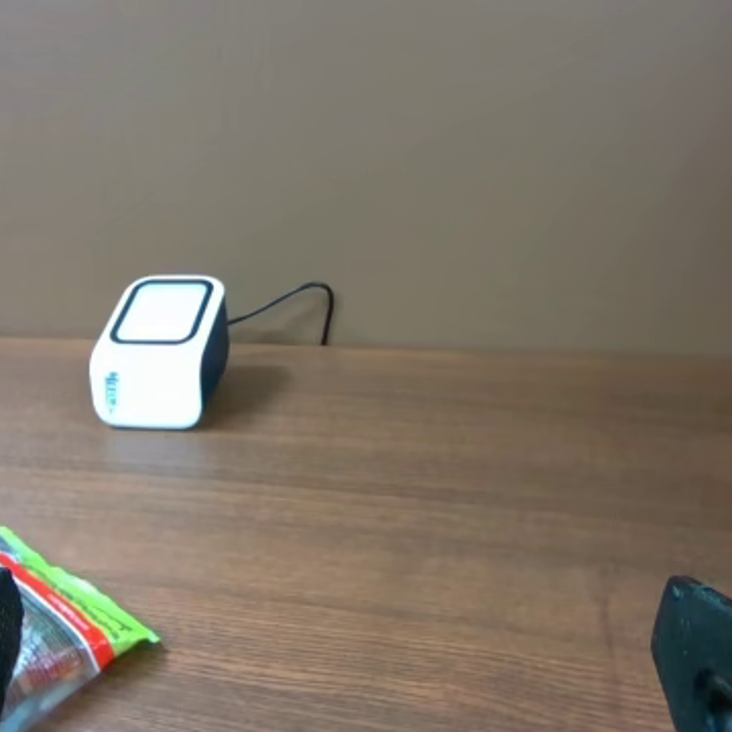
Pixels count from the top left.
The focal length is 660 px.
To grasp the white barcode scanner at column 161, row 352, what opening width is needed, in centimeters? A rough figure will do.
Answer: Approximately 10 cm
